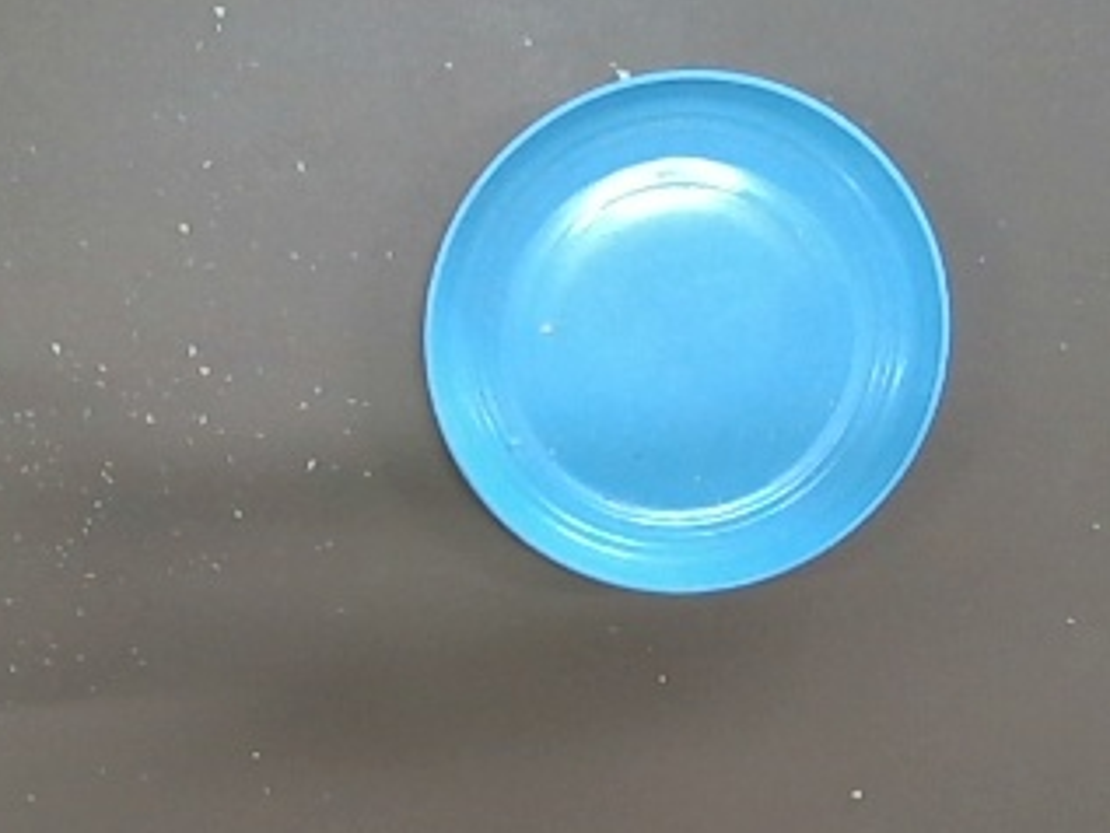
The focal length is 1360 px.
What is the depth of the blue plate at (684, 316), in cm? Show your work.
Real size ≈ 19.6 cm
Edges: (501, 518), (872, 147)
Size in the image = √((872 − 501)² + (518 − 147)²) = 525 px
Depth = focal length × real size / size in the image = 1360 × 19.6 / 525 = 50.8 cm
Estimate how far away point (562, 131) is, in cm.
50.5
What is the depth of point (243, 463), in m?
0.550
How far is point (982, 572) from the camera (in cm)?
56.0
